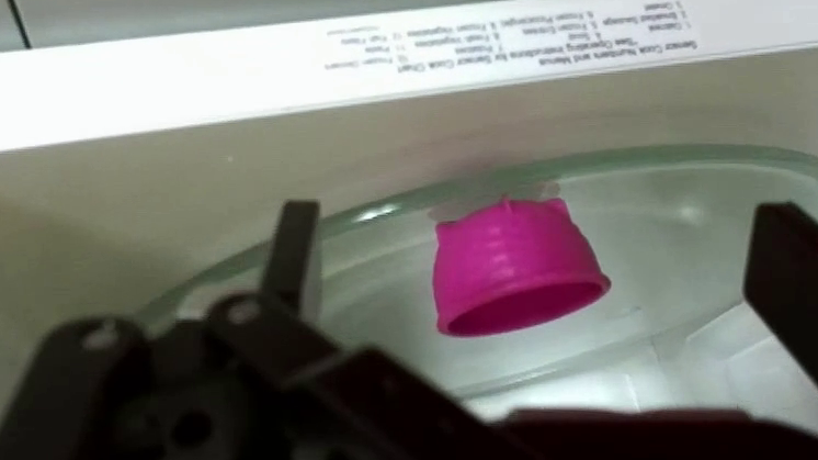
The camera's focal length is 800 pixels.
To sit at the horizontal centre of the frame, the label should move left.
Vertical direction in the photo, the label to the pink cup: down.
